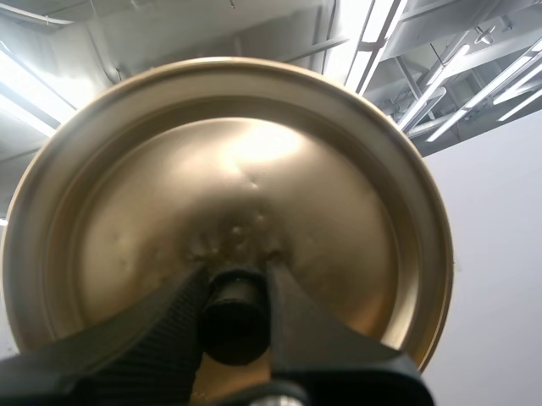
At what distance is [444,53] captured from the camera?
3.195 meters

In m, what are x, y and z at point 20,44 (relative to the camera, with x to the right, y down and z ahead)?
(-1.295, -0.799, 1.652)

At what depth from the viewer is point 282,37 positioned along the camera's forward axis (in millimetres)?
1889

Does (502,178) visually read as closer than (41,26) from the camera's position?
Yes

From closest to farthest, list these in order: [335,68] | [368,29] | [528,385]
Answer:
[528,385], [368,29], [335,68]

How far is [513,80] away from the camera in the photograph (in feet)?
12.174

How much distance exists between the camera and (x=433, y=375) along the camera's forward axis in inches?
17.14

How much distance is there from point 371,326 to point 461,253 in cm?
38.9

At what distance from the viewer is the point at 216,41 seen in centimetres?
179.9

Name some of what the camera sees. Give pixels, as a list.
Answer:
- gold lid (229, 212)

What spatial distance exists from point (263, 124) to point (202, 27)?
1.840m

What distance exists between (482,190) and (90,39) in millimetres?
1924

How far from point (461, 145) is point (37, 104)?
1.925 m

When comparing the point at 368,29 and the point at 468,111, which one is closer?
the point at 368,29

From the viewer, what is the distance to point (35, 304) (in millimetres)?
132

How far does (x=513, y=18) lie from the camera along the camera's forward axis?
111.18 inches

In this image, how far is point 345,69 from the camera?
234.8 centimetres

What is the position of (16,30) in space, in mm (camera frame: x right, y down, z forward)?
(-1302, -858, 1636)
